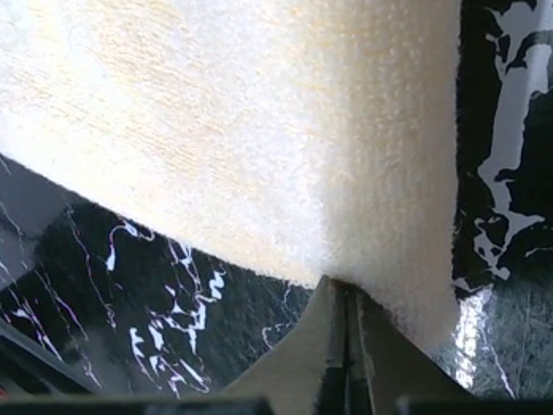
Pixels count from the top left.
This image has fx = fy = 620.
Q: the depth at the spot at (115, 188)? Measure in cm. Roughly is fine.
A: 19 centimetres
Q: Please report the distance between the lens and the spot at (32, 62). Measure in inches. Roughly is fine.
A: 7 inches
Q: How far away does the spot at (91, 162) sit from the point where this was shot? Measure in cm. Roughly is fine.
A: 19 centimetres
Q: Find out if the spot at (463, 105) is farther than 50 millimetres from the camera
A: yes
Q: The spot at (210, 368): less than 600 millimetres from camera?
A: yes
